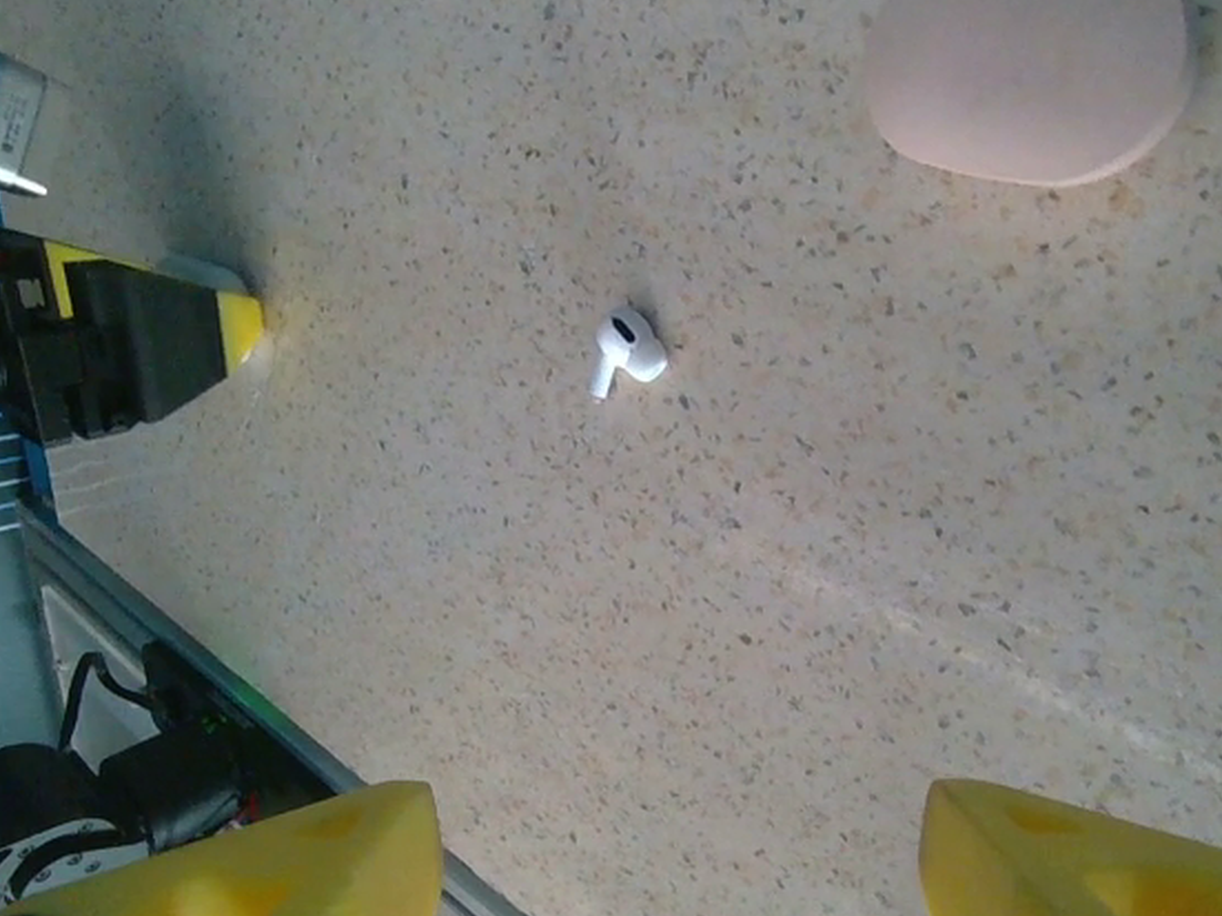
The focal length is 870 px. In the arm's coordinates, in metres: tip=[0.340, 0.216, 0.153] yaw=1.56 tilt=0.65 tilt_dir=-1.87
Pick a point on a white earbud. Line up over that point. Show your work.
White earbud: at (628, 351)
Going straight down, the gripper lands at: (1034, 505)
Gap right in the picture ≈ -0.111 m
Gap up in the picture ≈ 0.031 m
Picture right, in the arm's axes = (cos(yaw), sin(yaw)) = (cos(1.56), sin(1.56)) = (0.011, 1.000)
Picture up, in the arm's axes = (-sin(yaw), cos(yaw)) = (-1.000, 0.011)
Move = gap right × picture right + gap up × picture up = -0.111 × (0.011, 1.000) + 0.031 × (-1.000, 0.011) = (-0.032, -0.111) m
Target = tip + move = (0.340, 0.216) + (-0.032, -0.111) = (0.308, 0.105) m
Distance to move = √((-0.032)² + (-0.111)²) = 0.116 m
Lined up to begin with (within 0.02 m)? 0.116 ≥ 0.02, so no
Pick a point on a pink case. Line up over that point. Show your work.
Pink case: at (1030, 60)
Going straight down, the gripper lands at: (1034, 505)
Gap right in the picture ≈ -0.003 m
Gap up in the picture ≈ 0.092 m
Picture right, in the arm's axes = (cos(yaw), sin(yaw)) = (cos(1.56), sin(1.56)) = (0.011, 1.000)
Picture up, in the arm's axes = (-sin(yaw), cos(yaw)) = (-1.000, 0.011)
Move = gap right × picture right + gap up × picture up = -0.003 × (0.011, 1.000) + 0.092 × (-1.000, 0.011) = (-0.092, -0.002) m
Target = tip + move = (0.340, 0.216) + (-0.092, -0.002) = (0.248, 0.214) m
Distance to move = √((-0.092)² + (-0.002)²) = 0.092 m
Lined up to begin with (within 0.02 m)? 0.092 ≥ 0.02, so no
